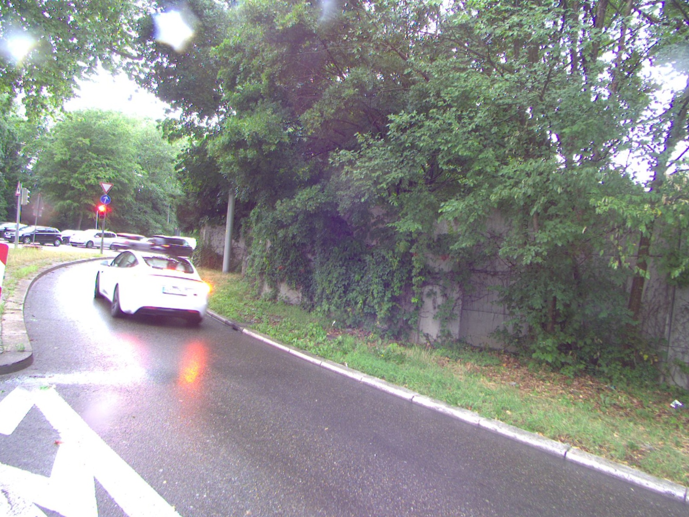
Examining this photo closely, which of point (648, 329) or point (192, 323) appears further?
point (192, 323)

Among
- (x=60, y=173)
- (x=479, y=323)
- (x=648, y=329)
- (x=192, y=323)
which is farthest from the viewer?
(x=60, y=173)

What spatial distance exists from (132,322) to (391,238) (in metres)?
5.71

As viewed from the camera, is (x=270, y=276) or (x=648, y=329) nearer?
(x=648, y=329)

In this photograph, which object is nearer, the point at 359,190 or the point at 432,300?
the point at 359,190

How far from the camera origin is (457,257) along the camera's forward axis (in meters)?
8.14

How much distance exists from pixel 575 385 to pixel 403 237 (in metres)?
3.95

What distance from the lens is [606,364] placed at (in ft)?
24.4

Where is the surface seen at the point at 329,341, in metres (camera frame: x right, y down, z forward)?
(-0.31, 1.61, 8.53)

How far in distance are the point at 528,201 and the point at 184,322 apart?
7601 mm

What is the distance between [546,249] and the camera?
6.42 m

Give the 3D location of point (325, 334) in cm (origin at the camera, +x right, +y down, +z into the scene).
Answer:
(-40, 158, 908)

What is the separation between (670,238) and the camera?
7.32 meters

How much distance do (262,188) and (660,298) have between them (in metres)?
8.85

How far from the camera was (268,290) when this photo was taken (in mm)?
14252

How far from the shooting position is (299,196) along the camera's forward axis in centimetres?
1001

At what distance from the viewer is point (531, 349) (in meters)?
7.99

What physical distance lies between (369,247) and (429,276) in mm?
1585

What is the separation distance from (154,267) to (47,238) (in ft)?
101

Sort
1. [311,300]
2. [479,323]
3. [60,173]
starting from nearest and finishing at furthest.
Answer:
1. [479,323]
2. [311,300]
3. [60,173]

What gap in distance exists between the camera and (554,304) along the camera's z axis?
824cm

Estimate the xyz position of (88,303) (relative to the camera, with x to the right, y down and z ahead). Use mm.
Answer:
(-6137, 1032, 10138)

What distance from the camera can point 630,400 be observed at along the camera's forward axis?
6.25m
